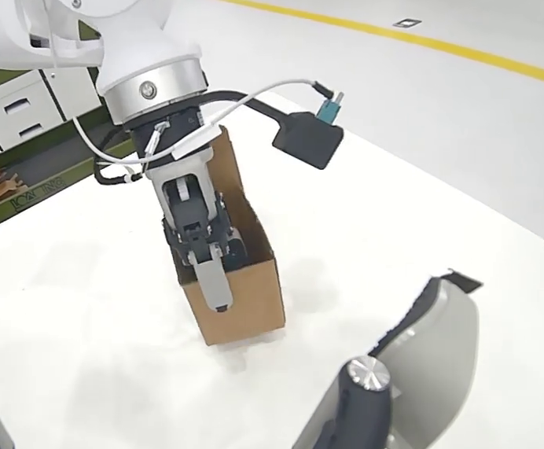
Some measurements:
Along the camera's viewing axis, the surface at [476, 31] is 205.4 cm out.
Checking the surface at [401, 351] against the surface at [485, 367], the farther from the camera turns out to be the surface at [485, 367].
The surface at [327, 281] is at a depth of 42.0 cm.
